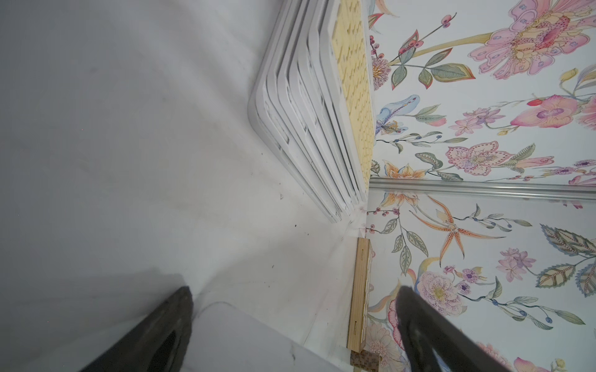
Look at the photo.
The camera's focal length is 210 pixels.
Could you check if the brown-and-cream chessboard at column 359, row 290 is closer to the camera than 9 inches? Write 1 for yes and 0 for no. 0
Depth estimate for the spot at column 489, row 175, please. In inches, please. That's 25.7 inches.
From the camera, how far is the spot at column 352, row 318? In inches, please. The camera is 19.4 inches from the spot at column 352, row 318.
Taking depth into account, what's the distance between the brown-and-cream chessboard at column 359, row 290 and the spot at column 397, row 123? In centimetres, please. 41.9 centimetres or so.
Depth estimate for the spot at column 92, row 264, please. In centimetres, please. It's 6.5 centimetres away.
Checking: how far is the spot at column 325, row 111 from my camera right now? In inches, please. The camera is 6.3 inches from the spot at column 325, row 111.
